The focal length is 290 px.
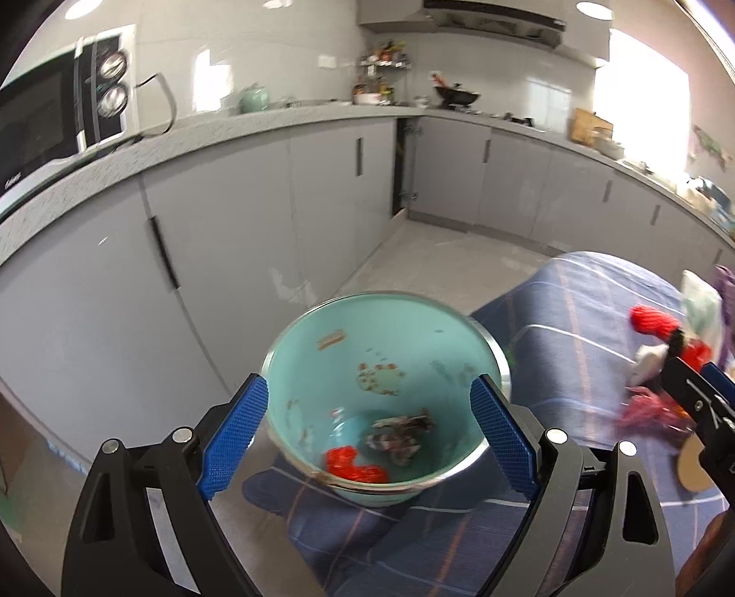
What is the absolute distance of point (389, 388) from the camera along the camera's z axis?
399mm

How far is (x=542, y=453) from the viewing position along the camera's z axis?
0.202 ft

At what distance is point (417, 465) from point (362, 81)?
2.213m

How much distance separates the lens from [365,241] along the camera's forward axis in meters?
1.283

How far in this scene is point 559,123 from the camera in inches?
57.27

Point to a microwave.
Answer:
(57, 118)

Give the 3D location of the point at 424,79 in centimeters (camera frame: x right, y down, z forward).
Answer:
(43.0, -167.1, 167.9)

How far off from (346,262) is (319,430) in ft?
2.883

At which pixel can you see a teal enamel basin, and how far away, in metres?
[382, 359], 0.377 metres

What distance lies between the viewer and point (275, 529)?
50.9 centimetres

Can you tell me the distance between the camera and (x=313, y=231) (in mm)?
864

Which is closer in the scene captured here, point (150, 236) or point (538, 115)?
point (150, 236)

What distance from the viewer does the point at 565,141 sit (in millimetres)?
1148

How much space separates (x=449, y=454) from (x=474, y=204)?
5.470 feet

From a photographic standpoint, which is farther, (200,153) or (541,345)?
(200,153)

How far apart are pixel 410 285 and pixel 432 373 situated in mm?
992

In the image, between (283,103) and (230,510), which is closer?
(230,510)

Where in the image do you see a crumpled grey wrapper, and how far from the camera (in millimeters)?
(400,433), 363 millimeters

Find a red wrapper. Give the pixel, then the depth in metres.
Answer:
(354,468), 0.331 metres

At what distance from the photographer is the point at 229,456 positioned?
0.070m

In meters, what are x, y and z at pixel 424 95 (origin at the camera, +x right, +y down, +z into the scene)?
(0.433, -1.561, 1.760)
